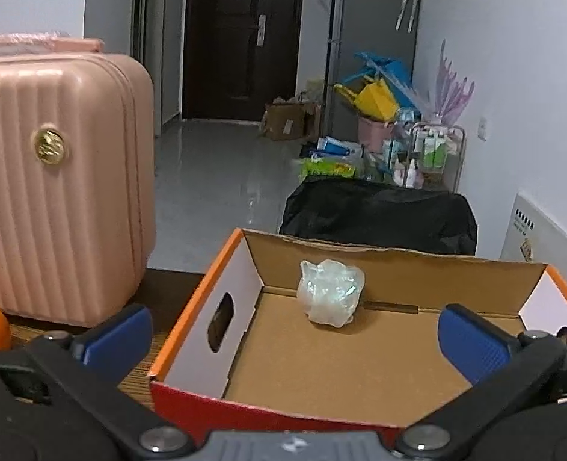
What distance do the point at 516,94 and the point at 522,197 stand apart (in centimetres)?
37.1

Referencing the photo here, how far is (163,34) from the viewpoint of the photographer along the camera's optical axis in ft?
11.58

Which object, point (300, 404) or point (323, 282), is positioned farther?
point (323, 282)

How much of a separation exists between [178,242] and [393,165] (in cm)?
111.1

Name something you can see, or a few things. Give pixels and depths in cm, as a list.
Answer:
- cardboard box [563, 295]: 36.6 cm

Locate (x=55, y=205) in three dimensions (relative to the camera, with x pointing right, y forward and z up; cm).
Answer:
(-17.6, 31.5, 1.7)

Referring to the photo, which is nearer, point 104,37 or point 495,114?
point 495,114

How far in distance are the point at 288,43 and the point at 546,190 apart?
3662 mm

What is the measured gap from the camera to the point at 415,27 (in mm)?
2574

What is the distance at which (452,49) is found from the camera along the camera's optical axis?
1.97 metres

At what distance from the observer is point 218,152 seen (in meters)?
3.53

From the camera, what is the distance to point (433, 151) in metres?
1.74

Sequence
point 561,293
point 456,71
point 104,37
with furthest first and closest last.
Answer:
point 104,37
point 456,71
point 561,293

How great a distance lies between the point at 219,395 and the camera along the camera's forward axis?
0.32 m

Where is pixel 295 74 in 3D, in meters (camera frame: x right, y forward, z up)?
(0.119, 4.431, 1.597)

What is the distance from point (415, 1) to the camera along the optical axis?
8.184 ft

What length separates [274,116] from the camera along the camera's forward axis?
400.0 cm

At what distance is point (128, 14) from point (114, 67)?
3005mm
